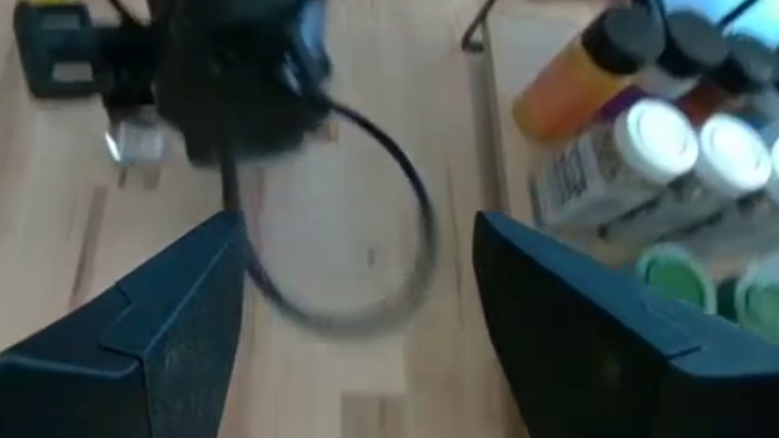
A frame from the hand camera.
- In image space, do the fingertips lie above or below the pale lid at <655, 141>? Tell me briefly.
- The fingertips appear below the pale lid at <655, 141> in the picture.
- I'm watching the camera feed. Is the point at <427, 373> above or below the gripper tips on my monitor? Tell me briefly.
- In the shot, the point at <427, 373> is below the gripper tips.
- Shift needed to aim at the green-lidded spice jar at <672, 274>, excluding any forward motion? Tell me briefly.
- It needs 0.171 m right and 0.115 m down.
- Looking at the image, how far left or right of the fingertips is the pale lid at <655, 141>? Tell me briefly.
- 0.185 m right or so.
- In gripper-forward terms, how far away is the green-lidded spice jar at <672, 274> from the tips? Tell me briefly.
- The green-lidded spice jar at <672, 274>: 0.159 m.
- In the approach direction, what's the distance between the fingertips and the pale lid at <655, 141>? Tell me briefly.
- Looks like 0.217 m.
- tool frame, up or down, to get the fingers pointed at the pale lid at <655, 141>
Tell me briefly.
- Go down.
